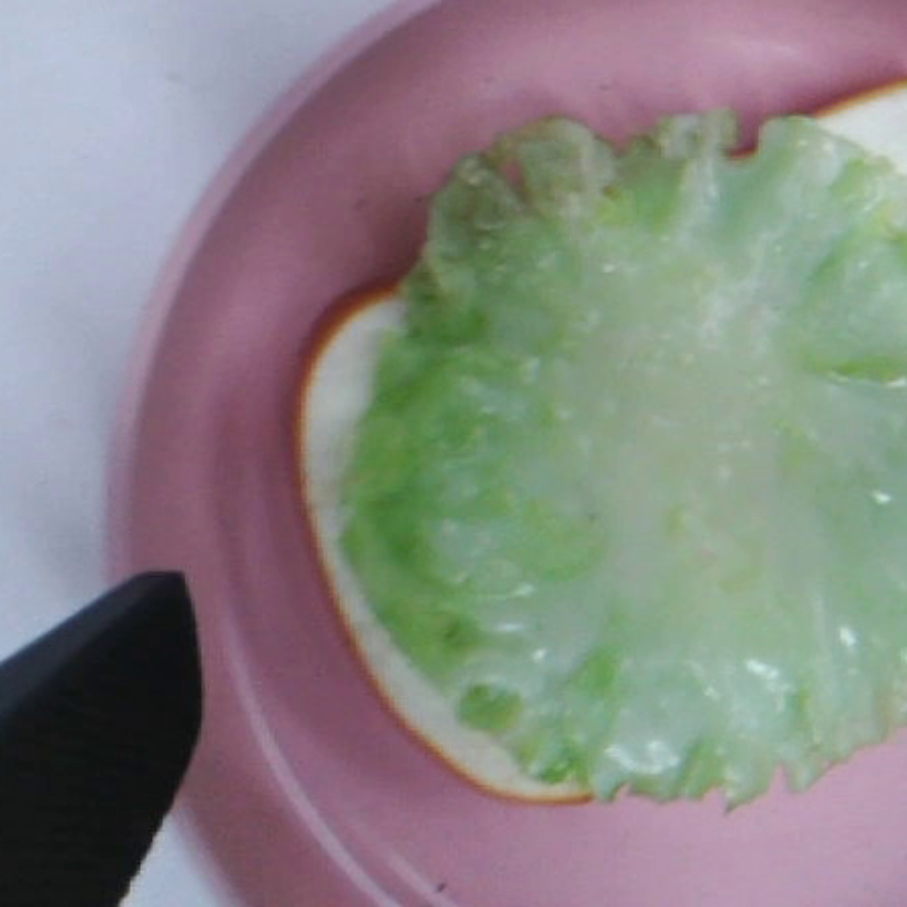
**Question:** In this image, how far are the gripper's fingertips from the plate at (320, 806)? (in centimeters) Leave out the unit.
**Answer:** 7.7

